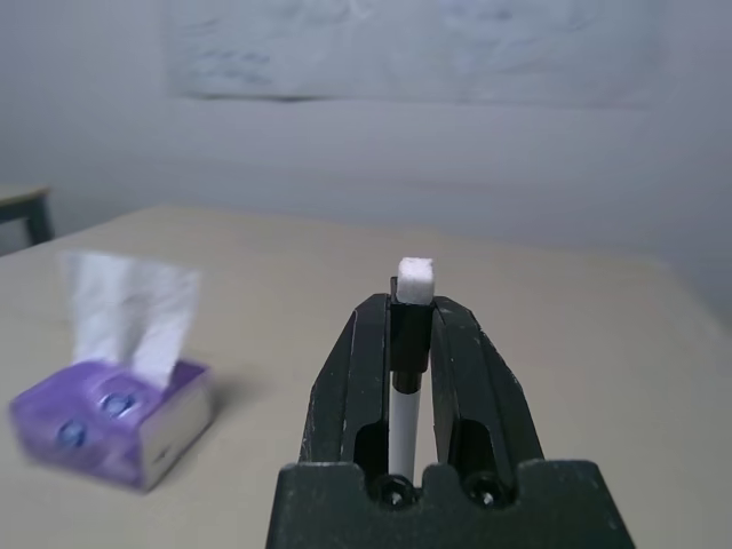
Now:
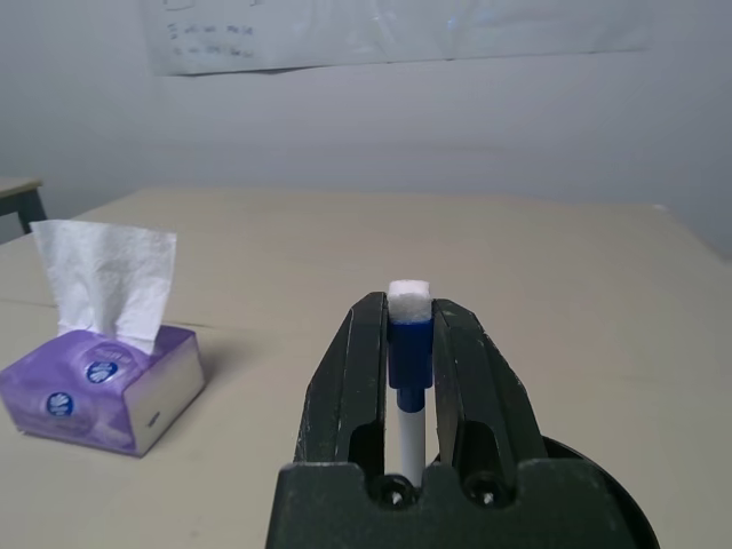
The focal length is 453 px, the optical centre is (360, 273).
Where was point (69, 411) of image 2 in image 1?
[79, 443]
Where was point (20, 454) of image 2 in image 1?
[25, 482]
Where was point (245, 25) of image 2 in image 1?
[263, 54]
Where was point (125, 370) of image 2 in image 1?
[140, 403]
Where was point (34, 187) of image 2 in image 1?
[43, 193]
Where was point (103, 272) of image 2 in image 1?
[125, 305]
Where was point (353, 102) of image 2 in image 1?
[363, 134]
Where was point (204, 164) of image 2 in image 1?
[211, 183]
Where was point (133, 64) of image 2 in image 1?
[149, 82]
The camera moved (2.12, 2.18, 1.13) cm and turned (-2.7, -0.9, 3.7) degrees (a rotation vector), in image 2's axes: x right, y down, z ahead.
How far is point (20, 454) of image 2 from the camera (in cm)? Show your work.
Match in image 1: (25, 482)
Lens distortion: small
Corrected for the turn = (25, 482) rotated by (2.7, 0.9, -3.7) degrees = (56, 475)
Disparity in x = 56 - 20 = 36 px
Pixels from centre = 56 - 360 = -304 px
Depth = (focal length * move right - pixels from centre * move ahead) / disparity = (453 * 2.12 - (-304) * 1.13) / 36 = (960.36 - (-343.52)) / 36 = 1303.88 / 36 = 36.2 cm
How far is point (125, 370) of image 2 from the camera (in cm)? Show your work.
Match in image 1: (140, 403)
Lens distortion: small
Corrected for the turn = (140, 403) rotated by (2.7, 0.9, -3.7) degrees = (159, 393)
Disparity in x = 159 - 125 = 34 px
Pixels from centre = 159 - 360 = -201 px
Depth = (focal length * move right - pixels from centre * move ahead) / disparity = (453 * 2.12 - (-201) * 1.13) / 34 = (960.36 - (-227.13)) / 34 = 1187.49 / 34 = 34.9 cm
